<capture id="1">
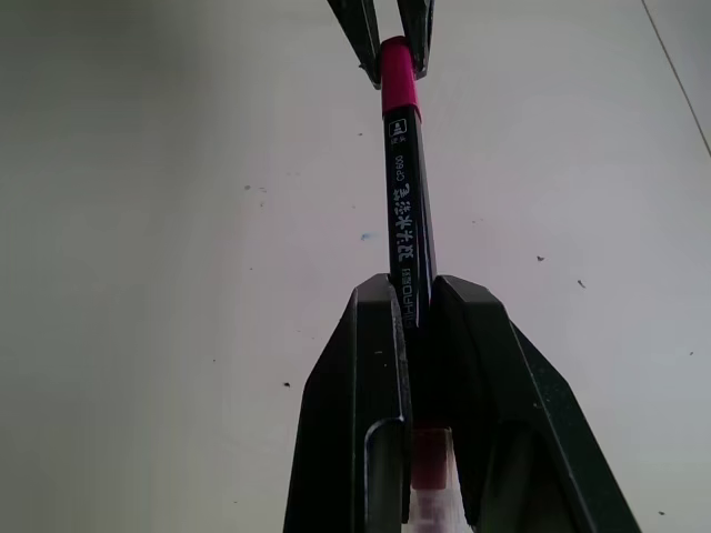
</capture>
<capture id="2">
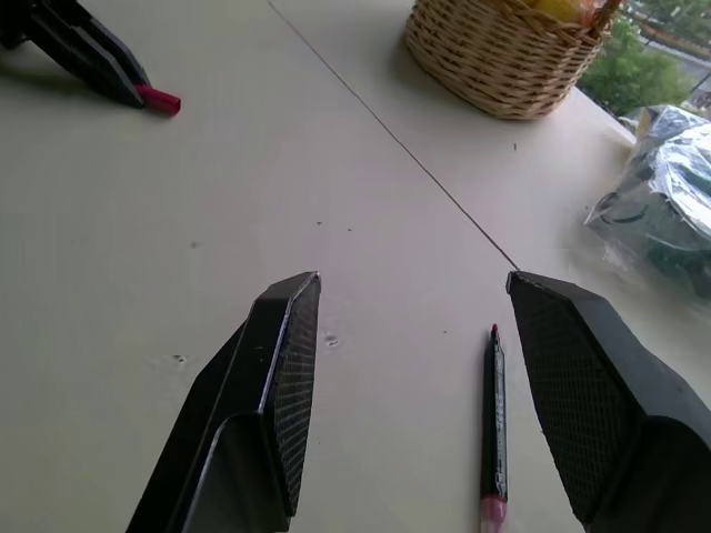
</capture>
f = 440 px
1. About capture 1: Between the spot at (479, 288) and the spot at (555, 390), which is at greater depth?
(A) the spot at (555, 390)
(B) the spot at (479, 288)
B
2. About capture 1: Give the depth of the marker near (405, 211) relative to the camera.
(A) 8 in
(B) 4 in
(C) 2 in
B
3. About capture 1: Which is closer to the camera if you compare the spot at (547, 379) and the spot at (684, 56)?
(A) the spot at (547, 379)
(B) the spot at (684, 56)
A
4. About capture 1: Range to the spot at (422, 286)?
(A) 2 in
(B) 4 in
B
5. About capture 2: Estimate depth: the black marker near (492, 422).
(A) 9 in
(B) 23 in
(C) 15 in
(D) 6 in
A
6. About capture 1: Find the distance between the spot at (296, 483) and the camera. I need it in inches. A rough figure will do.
2 in
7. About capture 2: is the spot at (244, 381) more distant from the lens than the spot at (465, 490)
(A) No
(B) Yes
A
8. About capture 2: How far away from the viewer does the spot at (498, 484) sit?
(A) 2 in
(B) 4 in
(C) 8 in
C
